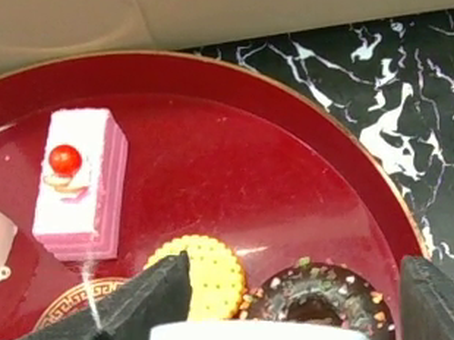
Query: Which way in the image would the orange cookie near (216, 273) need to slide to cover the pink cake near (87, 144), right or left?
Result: left
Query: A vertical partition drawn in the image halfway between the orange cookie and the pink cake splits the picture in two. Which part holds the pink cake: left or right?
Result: left
